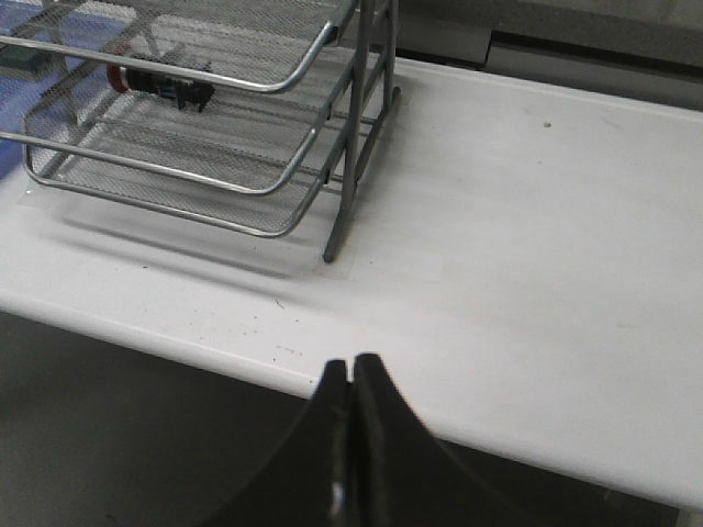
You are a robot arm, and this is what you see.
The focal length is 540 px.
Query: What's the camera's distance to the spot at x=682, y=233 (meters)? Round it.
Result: It's about 0.50 meters away.
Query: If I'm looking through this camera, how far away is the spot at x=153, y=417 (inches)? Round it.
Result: Around 43 inches.
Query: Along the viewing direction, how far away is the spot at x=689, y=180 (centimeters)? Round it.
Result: Roughly 55 centimeters from the viewpoint.
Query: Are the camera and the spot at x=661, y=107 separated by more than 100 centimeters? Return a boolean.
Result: false
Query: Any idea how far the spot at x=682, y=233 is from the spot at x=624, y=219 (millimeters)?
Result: Roughly 51 millimeters in a straight line.
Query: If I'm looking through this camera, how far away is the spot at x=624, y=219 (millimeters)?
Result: Its depth is about 508 millimeters.
